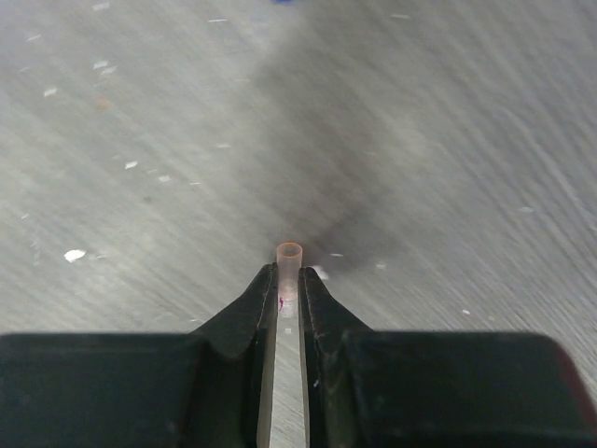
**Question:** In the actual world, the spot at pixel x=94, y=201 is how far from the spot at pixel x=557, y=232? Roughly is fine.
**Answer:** 18 cm

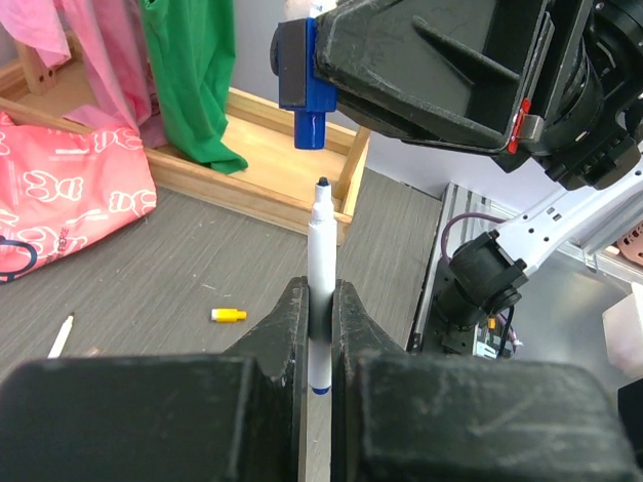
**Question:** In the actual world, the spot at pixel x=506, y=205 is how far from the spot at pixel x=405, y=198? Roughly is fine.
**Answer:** 22 cm

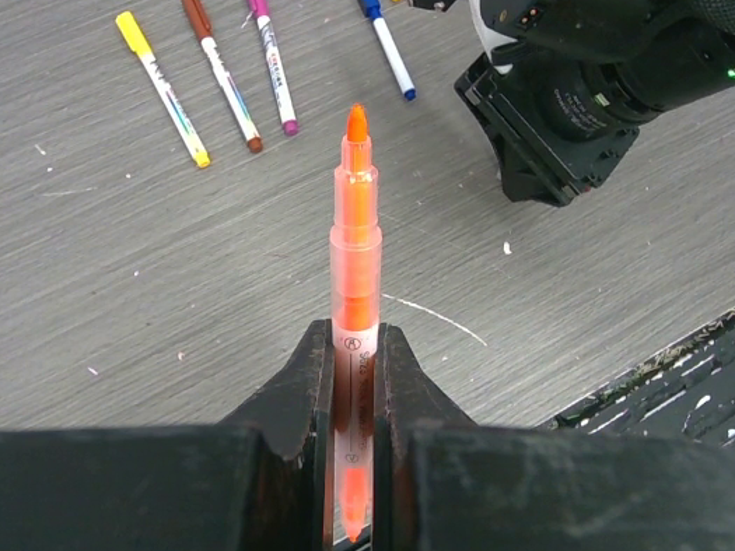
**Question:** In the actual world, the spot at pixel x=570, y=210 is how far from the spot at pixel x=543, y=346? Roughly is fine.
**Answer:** 10 cm

